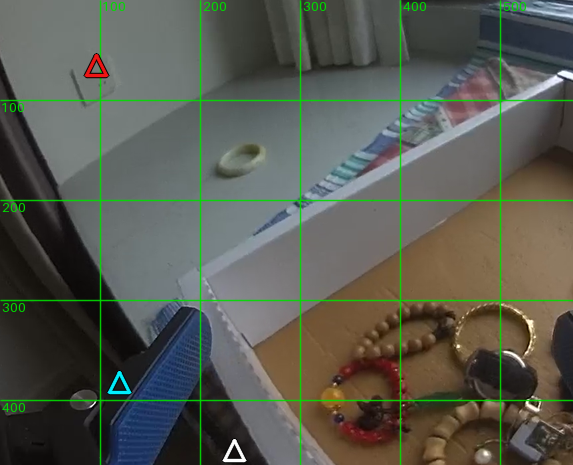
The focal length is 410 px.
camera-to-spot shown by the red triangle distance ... 77 centimetres
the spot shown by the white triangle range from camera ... 28 centimetres
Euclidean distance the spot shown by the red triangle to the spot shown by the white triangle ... 80 centimetres
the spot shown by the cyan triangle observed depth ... 8 centimetres
